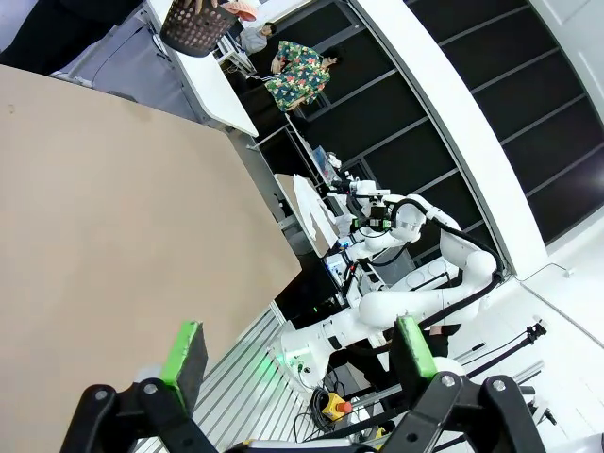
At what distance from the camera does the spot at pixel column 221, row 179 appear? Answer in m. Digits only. 0.99
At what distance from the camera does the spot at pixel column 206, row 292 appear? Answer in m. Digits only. 0.64
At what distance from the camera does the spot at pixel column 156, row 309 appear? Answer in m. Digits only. 0.49
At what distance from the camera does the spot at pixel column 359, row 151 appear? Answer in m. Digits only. 4.80
